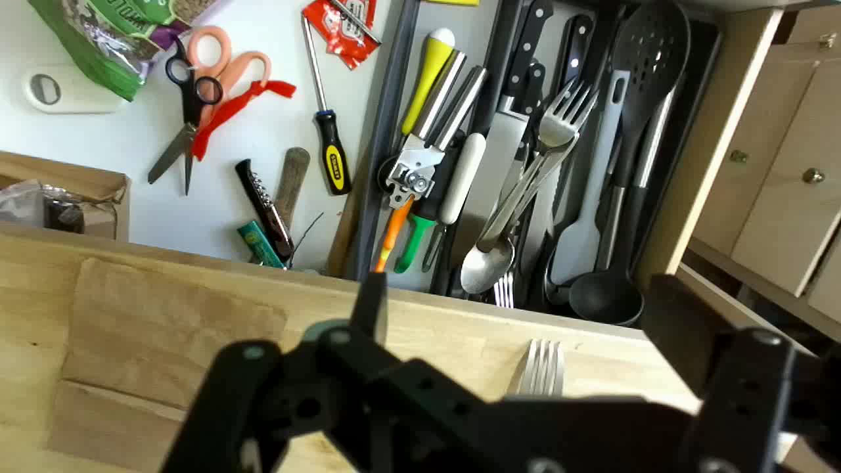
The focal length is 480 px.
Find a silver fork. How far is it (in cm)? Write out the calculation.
Pixel: (541, 382)
Endpoints: (526, 366), (564, 369)
Apparent size = sqrt((564 - 526)^2 + (369 - 366)^2) = 38 px
Real size: about 3.6 cm
Distance = focal length * real size / apparent size = 480 * 3.6 / 38 = 45.5 cm
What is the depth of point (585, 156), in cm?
55.8
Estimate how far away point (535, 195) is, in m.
0.57
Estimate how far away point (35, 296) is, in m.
0.40
